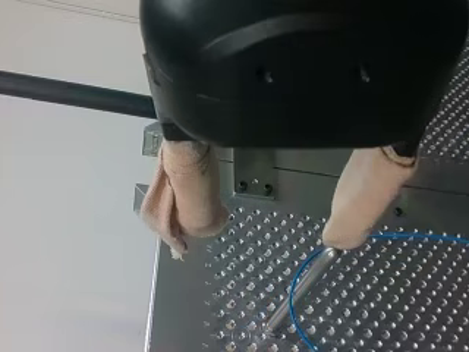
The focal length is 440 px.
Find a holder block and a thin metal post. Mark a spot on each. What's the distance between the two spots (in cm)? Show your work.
Holder block: pixel (254, 172), depth ≈ 53.0 cm
Thin metal post: pixel (298, 292), depth ≈ 35.4 cm
Difference across the image ≈ 10.8 cm
Depth difference = 53.0 - 35.4 = 17.6 cm
Distance = sqrt(difference across the image^2 + depth difference^2) = sqrt(10.8^2 + 17.6^2) = 20.6 cm
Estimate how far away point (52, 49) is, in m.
0.618
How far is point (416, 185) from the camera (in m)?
0.595
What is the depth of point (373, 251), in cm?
51.2
